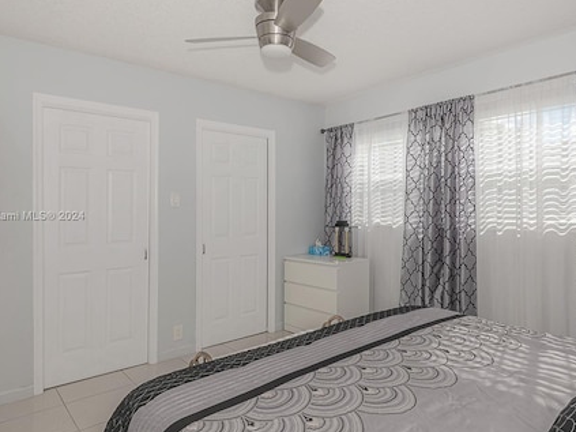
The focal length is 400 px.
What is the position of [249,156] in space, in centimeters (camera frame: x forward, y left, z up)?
(422, 37, 62)

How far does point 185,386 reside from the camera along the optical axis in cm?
157

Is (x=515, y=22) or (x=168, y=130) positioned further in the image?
(x=168, y=130)

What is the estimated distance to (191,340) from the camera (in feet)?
12.7

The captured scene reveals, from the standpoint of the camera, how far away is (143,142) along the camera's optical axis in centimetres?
363

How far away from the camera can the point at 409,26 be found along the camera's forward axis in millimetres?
2583

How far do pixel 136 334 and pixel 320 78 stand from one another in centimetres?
281

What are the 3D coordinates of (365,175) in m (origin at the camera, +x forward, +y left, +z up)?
(4.12, -0.84, 0.43)

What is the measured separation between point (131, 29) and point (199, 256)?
1.97m

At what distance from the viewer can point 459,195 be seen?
3.15 meters

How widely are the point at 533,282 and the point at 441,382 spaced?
1.72 meters

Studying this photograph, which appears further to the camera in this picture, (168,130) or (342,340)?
(168,130)

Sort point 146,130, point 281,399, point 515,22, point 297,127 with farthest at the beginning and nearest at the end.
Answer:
1. point 297,127
2. point 146,130
3. point 515,22
4. point 281,399

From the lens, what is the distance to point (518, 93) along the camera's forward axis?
2.80 m

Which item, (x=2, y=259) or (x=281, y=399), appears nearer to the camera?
(x=281, y=399)

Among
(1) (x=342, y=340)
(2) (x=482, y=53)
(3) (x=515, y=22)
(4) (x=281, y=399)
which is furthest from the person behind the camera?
(2) (x=482, y=53)

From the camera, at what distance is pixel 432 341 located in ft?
6.39

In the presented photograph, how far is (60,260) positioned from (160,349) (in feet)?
3.61

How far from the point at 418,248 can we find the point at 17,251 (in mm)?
3134

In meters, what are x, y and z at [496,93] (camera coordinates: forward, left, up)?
(2.94, -1.66, 0.98)

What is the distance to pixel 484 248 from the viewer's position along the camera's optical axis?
3.02 meters

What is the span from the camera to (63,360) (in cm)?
335

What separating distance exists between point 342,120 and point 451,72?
1427 mm
